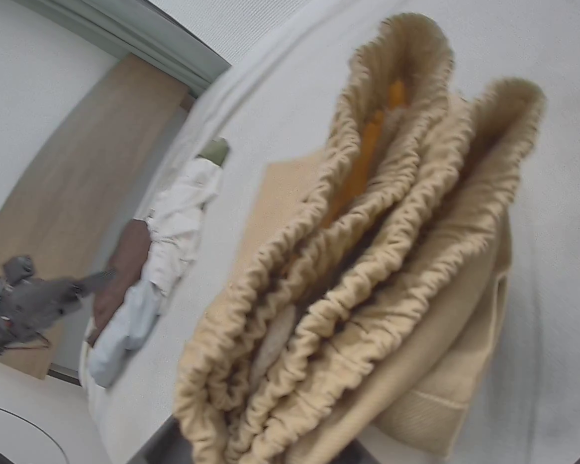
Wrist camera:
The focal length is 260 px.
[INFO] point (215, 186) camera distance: 17 inches
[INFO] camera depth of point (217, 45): 43 inches
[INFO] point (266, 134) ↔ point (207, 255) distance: 8 inches
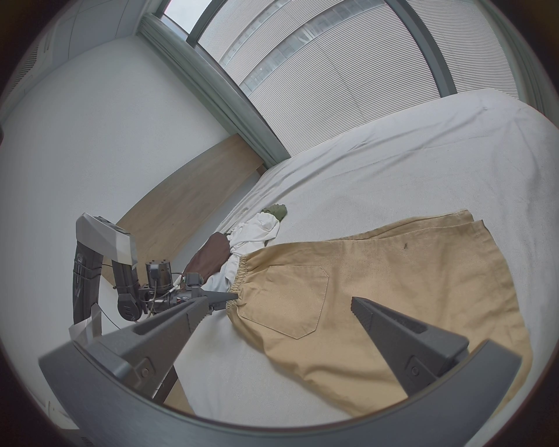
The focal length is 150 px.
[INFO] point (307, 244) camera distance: 11 inches
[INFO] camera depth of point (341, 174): 19 inches
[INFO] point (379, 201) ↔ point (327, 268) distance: 8 inches
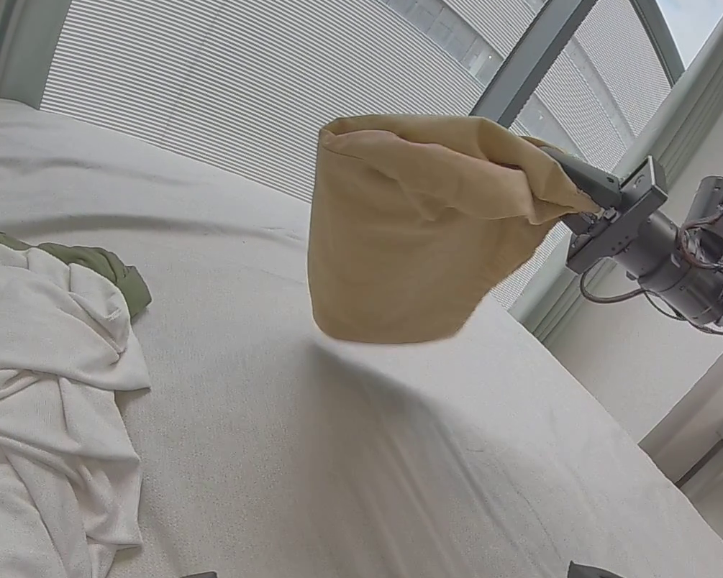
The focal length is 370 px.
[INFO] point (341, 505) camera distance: 10 inches
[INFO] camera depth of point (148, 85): 38 inches
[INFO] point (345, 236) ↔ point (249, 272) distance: 10 inches
